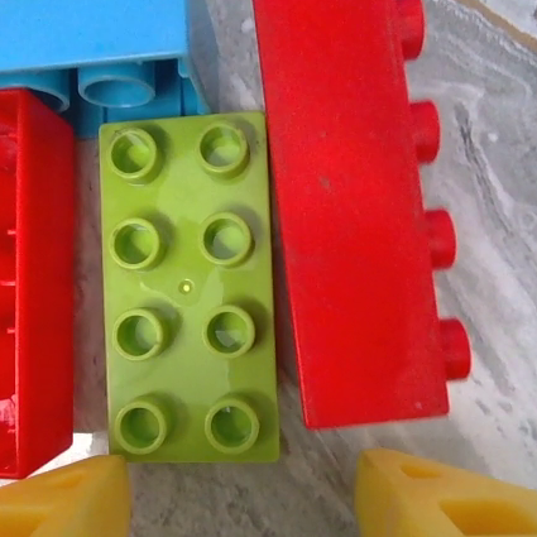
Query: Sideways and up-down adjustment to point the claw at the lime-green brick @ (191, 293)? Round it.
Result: Translate 1 centimeter left and 3 centimeters up.
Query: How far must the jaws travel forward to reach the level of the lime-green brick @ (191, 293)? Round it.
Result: I'd say 1 centimeter.
